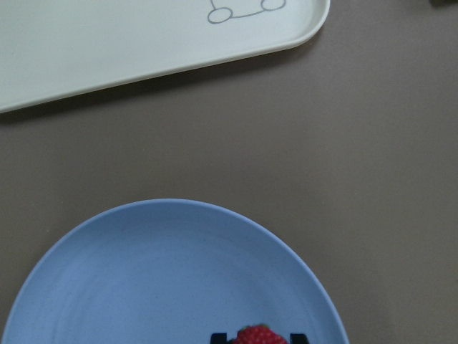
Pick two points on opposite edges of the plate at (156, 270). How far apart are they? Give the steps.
Actual span ≈ 18.0 cm
Opposite edges: (32, 271), (310, 271)
Apparent span = 310 - 32 = 278 px
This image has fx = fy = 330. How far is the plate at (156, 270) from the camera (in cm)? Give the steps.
Depth = focal length · actual span / apparent span = 330 · 18.0 / 278 = 21.4 cm
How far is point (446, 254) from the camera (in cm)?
21.7
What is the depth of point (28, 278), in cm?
21.8
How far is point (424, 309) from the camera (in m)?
0.21
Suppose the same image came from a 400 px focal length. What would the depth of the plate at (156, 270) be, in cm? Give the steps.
Depth = focal length · actual span / apparent span = 400 · 18.0 / 278 = 25.9 cm
